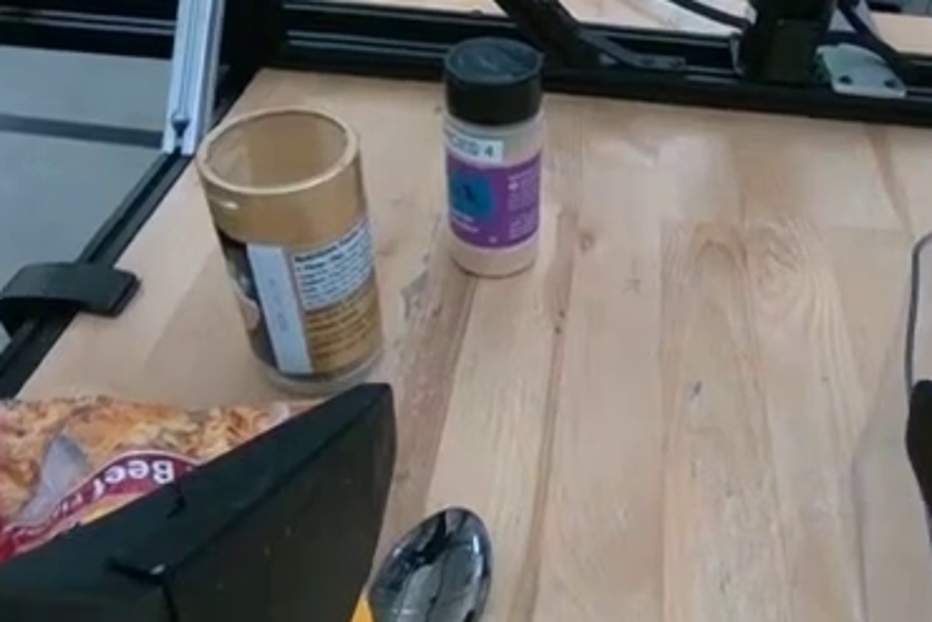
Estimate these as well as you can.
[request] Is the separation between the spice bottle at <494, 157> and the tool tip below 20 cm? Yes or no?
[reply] No.
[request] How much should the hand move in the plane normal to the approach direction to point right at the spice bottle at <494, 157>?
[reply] Left by 4.6 cm, then down by 2.5 cm.
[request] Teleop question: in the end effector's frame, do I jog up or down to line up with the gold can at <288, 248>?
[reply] Down.
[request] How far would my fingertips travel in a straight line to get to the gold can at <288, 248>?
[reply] 22.2 cm.
